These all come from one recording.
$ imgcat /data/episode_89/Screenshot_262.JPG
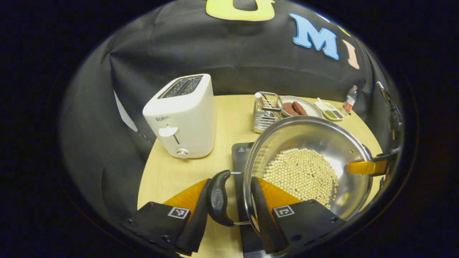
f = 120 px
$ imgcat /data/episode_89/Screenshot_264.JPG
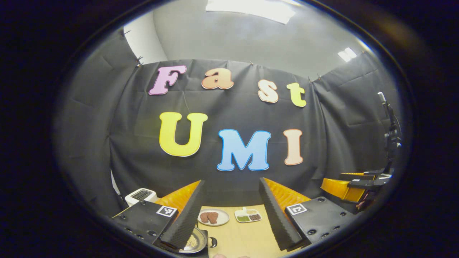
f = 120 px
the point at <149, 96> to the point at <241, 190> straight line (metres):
0.635
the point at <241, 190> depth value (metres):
0.419
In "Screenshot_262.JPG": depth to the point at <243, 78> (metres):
0.228
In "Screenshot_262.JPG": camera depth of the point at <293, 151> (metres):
0.134
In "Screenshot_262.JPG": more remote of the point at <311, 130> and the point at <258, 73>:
point at <258, 73>
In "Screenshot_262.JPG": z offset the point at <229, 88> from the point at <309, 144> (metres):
0.114
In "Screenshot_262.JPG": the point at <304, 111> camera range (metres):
0.185
